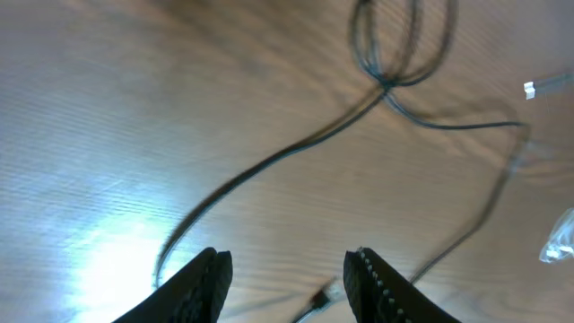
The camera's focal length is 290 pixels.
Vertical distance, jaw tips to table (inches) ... 5.3
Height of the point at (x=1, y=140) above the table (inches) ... 0.0
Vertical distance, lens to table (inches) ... 8.2
